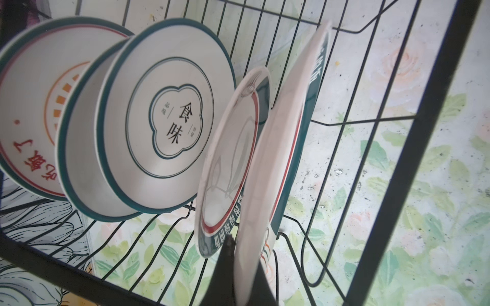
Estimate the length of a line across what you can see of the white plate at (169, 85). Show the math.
True size ≈ 14.1 cm
Edge pixels: (126, 203), (192, 20)
Apparent size = √((192 − 126)² + (203 − 20)²) = 195 px
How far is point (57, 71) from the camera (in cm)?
14.4
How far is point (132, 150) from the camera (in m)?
0.139
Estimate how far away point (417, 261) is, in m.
0.261
